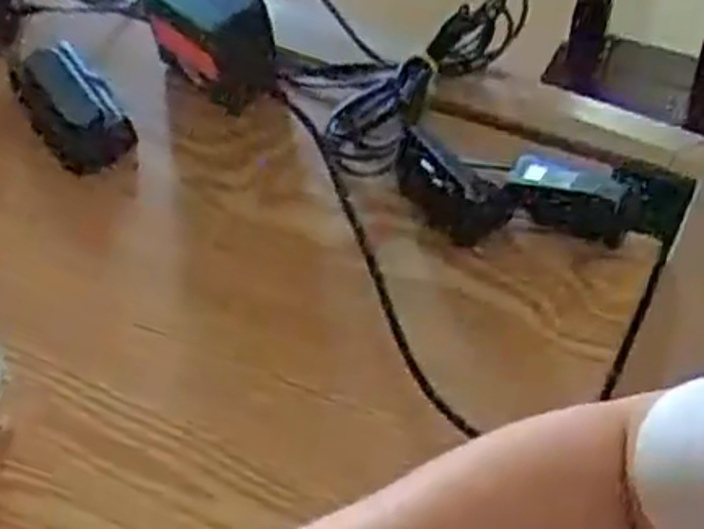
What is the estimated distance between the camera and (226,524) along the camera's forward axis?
53.9 cm

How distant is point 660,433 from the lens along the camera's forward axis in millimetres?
418

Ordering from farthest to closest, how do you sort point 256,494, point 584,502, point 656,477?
point 256,494 > point 584,502 > point 656,477

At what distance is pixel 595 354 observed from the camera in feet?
1.902

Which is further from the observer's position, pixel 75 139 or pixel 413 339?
pixel 75 139

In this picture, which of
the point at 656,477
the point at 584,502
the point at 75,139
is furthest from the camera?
the point at 75,139

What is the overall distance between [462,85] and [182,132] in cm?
18.6

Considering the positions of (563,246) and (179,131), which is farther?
(179,131)

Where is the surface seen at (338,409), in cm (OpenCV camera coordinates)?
(-0.7, 7.8, 58.4)

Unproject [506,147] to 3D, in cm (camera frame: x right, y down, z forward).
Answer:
(9.3, -7.1, 64.1)

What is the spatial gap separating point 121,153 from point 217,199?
0.273 ft

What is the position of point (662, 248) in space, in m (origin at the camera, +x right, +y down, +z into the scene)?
(0.177, -0.009, 0.608)

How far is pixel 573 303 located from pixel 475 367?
6.4 centimetres

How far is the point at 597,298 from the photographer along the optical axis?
0.587 metres

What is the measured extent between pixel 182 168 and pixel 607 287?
0.271m

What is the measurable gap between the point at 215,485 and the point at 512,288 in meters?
0.194

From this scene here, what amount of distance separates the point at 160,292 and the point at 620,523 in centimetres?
29.3

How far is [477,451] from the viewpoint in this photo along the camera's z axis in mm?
446

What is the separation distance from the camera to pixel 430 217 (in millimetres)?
627

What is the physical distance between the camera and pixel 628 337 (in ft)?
1.927

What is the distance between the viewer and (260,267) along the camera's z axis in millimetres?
622

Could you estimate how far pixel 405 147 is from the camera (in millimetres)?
636

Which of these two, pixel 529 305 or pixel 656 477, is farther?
pixel 529 305
